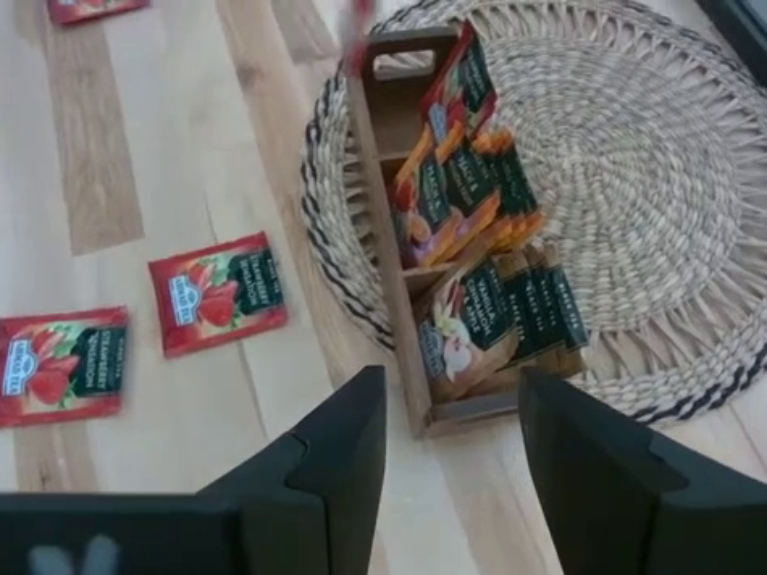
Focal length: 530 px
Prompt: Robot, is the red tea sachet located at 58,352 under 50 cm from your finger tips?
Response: Yes

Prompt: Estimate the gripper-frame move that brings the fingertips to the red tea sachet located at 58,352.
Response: Left: 21.5 cm / down: 8.4 cm / forward: 17.9 cm

